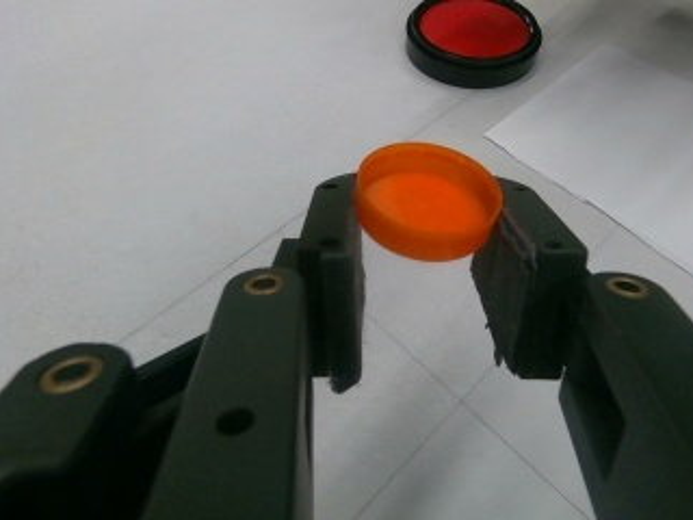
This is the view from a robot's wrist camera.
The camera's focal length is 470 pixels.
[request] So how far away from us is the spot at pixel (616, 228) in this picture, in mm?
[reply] 175
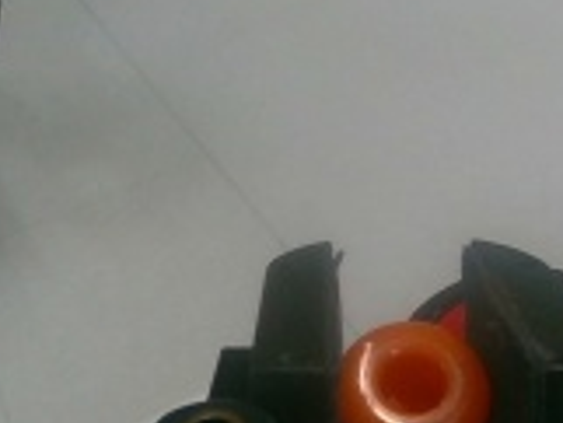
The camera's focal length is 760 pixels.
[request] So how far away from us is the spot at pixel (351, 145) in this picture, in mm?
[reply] 276
